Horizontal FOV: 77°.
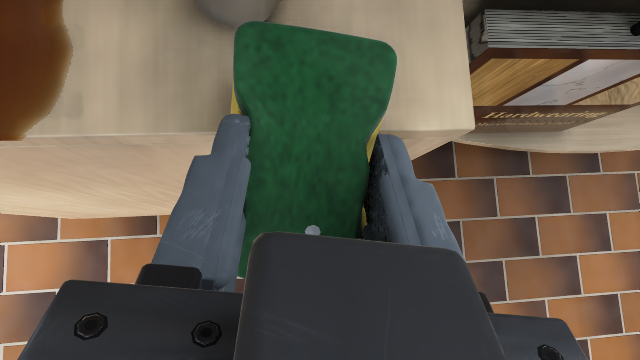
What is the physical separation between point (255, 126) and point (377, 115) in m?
0.045

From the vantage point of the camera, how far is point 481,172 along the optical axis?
1013 mm

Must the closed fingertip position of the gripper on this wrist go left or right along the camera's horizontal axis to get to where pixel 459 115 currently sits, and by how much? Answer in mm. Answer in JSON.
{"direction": "right", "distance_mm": 76}

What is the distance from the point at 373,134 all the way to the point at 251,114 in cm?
4.8

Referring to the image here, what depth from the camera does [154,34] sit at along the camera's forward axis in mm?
193

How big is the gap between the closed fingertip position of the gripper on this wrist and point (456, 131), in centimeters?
9.4

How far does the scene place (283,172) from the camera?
0.476 ft

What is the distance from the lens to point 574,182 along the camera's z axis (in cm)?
104.5

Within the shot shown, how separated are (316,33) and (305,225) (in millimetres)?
74

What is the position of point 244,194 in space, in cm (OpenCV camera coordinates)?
(-2.1, 0.4, 11.3)

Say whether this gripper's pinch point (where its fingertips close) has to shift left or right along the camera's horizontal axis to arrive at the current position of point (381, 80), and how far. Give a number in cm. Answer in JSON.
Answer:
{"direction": "right", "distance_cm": 2.7}

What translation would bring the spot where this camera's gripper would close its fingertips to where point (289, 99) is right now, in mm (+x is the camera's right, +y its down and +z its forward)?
(-7, -20, -8)

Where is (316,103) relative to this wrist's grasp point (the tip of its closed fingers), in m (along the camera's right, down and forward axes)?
(0.003, -0.019, -0.006)

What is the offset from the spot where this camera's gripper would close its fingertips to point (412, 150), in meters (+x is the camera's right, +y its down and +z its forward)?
(0.063, -0.009, 0.100)

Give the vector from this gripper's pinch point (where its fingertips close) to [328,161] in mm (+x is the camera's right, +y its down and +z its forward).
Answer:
(7, 3, -10)

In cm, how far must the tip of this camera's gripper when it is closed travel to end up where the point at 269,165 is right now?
2.1

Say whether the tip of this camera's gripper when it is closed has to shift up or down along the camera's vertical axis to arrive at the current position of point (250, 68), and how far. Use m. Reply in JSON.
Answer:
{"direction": "up", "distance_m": 0.031}

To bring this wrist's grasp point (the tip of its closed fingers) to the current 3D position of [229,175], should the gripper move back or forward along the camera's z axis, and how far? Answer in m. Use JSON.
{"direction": "back", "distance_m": 0.042}

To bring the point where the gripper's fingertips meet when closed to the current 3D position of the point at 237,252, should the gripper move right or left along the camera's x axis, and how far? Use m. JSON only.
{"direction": "left", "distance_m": 0.021}

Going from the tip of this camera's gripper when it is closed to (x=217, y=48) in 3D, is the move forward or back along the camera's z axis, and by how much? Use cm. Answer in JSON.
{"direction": "forward", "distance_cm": 3.8}
